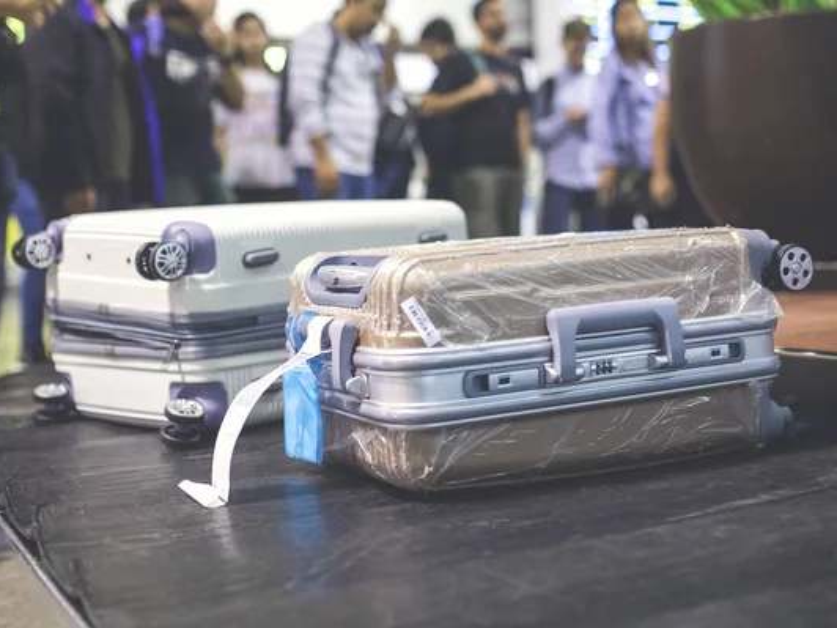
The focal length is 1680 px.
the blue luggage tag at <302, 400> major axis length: 0.2 m
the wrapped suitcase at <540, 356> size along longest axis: 0.6 m
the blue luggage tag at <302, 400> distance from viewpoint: 2.1 m
